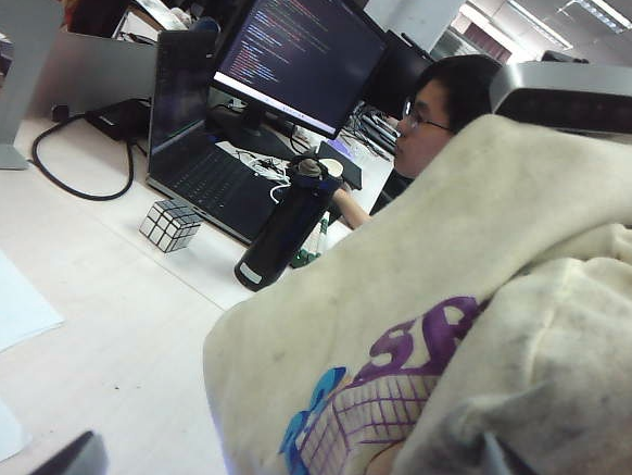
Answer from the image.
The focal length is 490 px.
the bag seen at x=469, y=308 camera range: 0.137m
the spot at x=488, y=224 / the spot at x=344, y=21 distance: 1.371m
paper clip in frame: nope
